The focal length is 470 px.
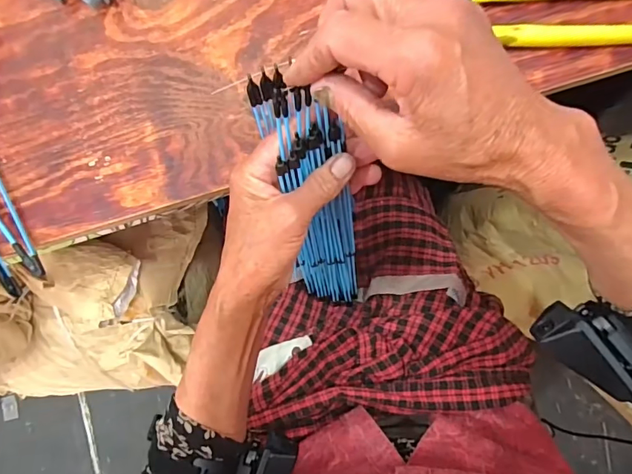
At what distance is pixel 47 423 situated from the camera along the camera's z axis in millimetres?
1130

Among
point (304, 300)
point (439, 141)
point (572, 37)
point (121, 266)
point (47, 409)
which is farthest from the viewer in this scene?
point (47, 409)

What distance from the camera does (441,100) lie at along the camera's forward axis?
226mm

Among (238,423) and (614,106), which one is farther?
(614,106)

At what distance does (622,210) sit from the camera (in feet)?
0.800

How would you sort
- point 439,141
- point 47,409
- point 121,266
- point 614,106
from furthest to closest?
point 47,409, point 614,106, point 121,266, point 439,141

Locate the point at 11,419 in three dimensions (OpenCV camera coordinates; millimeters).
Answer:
(-810, 483, 1157)

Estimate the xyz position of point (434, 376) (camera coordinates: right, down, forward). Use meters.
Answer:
(0.120, 0.145, 0.489)

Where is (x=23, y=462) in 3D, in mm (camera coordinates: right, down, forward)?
(-763, 587, 1132)

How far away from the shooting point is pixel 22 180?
0.389 meters

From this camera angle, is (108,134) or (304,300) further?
(304,300)

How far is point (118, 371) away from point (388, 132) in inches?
33.48

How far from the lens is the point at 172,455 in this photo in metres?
0.326

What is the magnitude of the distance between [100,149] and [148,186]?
56 mm

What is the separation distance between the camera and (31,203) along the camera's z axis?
15.09 inches

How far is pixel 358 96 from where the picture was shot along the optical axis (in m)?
0.255

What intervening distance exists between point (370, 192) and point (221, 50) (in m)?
0.278

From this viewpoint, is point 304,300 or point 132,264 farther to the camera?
point 132,264

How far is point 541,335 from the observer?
30.1cm

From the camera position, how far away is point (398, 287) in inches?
21.21

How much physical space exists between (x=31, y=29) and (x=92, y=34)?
61mm

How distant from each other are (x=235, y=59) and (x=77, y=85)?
140 mm

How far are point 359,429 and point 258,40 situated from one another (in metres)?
0.360
